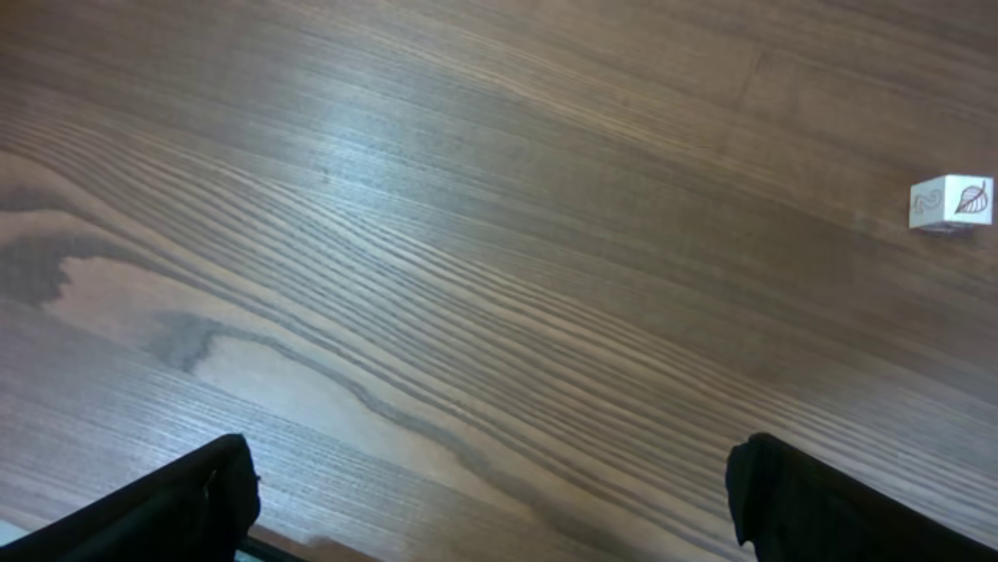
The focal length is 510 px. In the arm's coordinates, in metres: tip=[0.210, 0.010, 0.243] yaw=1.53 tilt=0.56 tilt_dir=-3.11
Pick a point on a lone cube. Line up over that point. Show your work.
Lone cube: at (951, 203)
Spot straight below the gripper: (513, 369)
Error right in the image: about 0.279 m
Error up in the image: about 0.109 m
Image right, in the arm's axes = (cos(yaw), sin(yaw)) = (cos(1.53), sin(1.53)) = (0.041, 0.999)
Image up, in the arm's axes = (-sin(yaw), cos(yaw)) = (-0.999, 0.041)
Move = error right * image right + error up * image up = 0.279 * (0.041, 0.999) + 0.109 * (-0.999, 0.041) = (-0.097, 0.283) m
Target = tip + move = (0.210, 0.010) + (-0.097, 0.283) = (0.113, 0.293) m
Length of the move = sqrt((-0.097)^2 + 0.283^2) = 0.299 m
Lined up before moving (within 0.02 m)? 0.299 >= 0.02, so no
